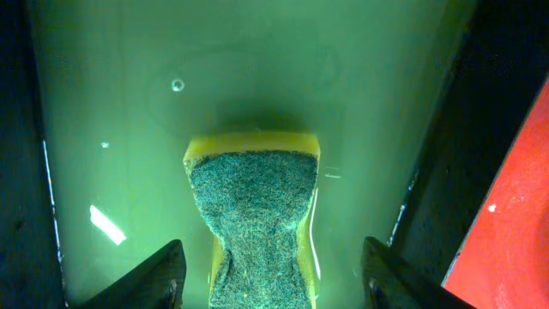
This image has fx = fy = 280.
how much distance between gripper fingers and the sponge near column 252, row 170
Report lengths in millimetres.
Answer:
31
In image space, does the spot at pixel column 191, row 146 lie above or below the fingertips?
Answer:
above
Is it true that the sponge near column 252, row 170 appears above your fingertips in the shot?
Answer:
yes
